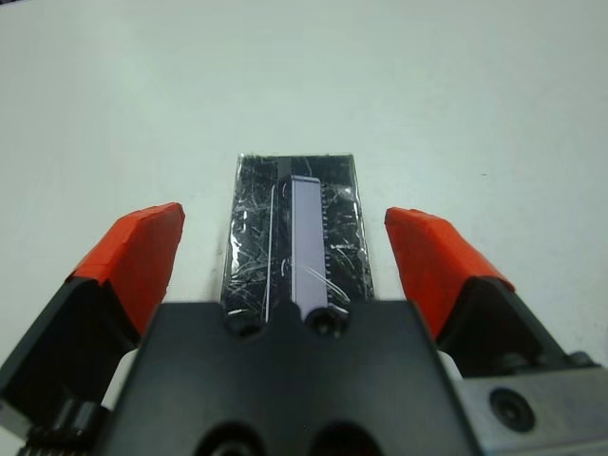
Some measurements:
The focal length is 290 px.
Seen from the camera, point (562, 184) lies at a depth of 0.150 metres.
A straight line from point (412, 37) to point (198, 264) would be 0.246 metres long.
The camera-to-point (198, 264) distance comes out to 0.133 metres.
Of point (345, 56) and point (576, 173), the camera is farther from point (345, 56).
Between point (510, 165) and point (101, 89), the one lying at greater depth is point (101, 89).
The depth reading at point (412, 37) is 0.230 metres.
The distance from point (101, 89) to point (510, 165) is 0.269 metres.
